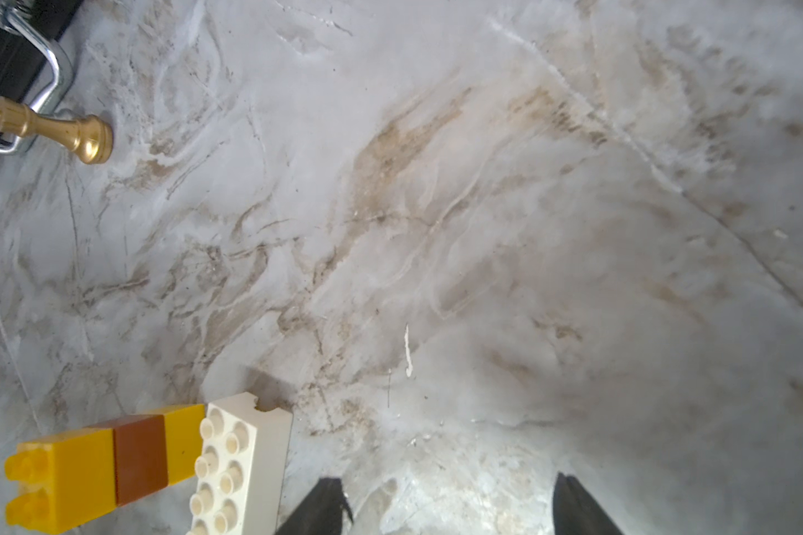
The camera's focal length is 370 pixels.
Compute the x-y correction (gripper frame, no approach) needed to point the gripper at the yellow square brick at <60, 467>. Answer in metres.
0.153 meters left, 0.037 meters down.
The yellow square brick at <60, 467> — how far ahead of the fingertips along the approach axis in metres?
0.036 meters.
